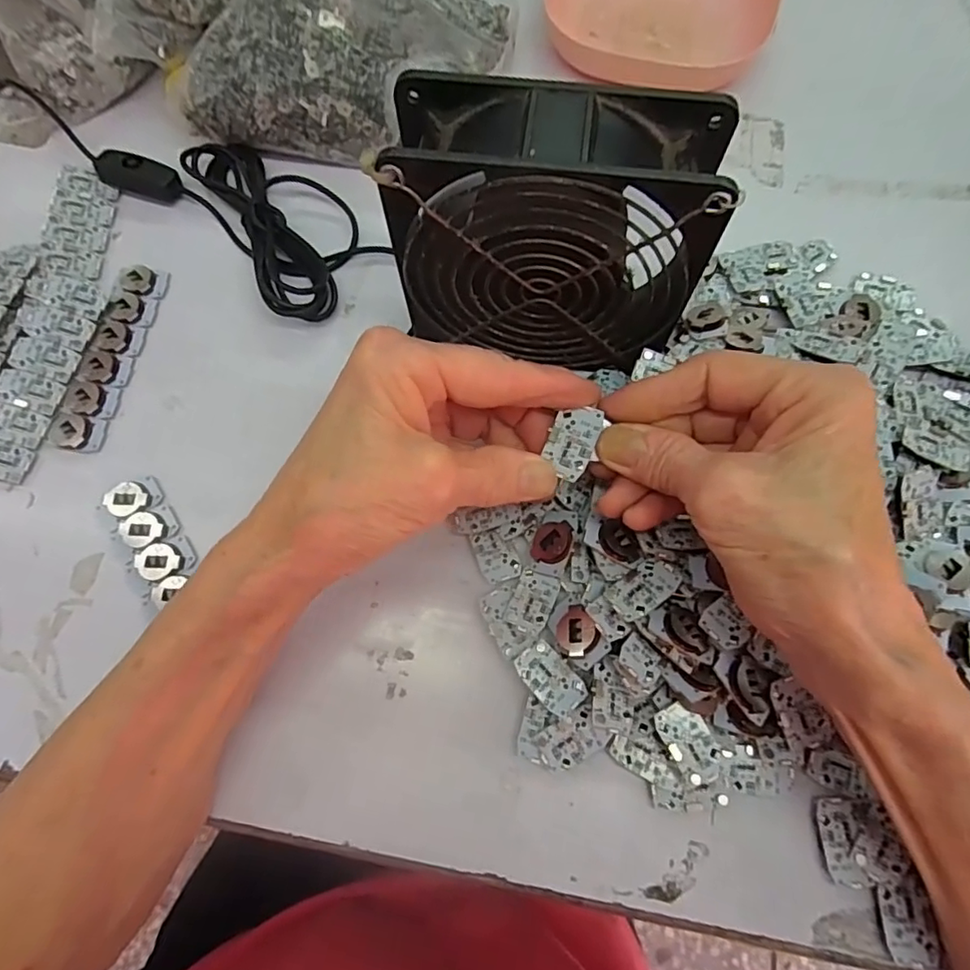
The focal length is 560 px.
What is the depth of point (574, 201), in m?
0.213
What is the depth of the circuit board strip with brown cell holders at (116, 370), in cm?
29.0
